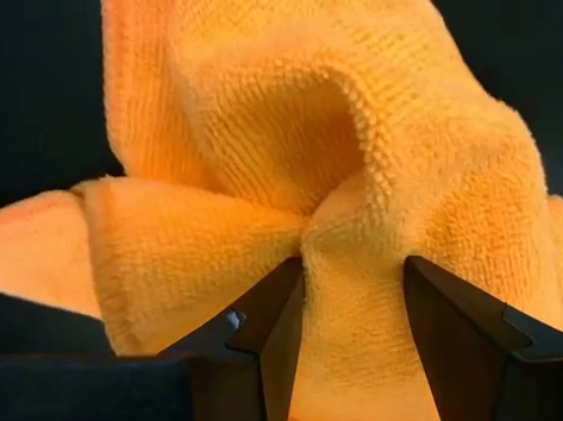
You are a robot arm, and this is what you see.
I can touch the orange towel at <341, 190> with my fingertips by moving 0.7cm left, 2.9cm up and 0.9cm back.
